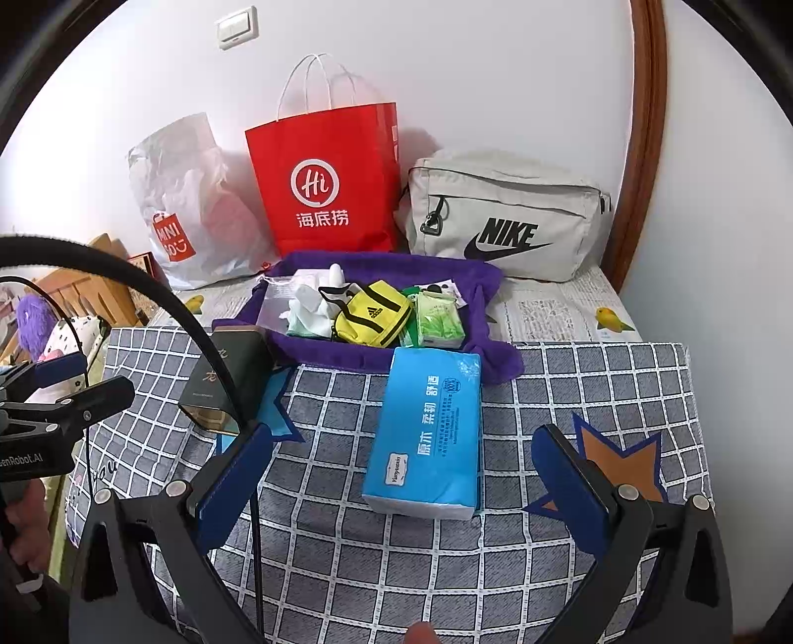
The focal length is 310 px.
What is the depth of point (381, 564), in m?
0.209
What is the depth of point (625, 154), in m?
0.432
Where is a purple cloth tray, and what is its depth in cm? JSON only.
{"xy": [496, 357], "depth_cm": 33.5}
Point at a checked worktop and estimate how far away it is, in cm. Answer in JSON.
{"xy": [595, 397], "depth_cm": 30.6}
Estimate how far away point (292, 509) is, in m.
0.242
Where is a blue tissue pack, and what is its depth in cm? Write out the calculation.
Position in the image: (426, 436)
Edge pixels: (377, 427), (480, 438)
Span in the image = √((480 - 377)² + (438 - 427)²) = 104 px
Real span ≈ 8.7 cm
Distance = focal length × real span / span in the image = 310 × 8.7 / 104 = 25.9 cm
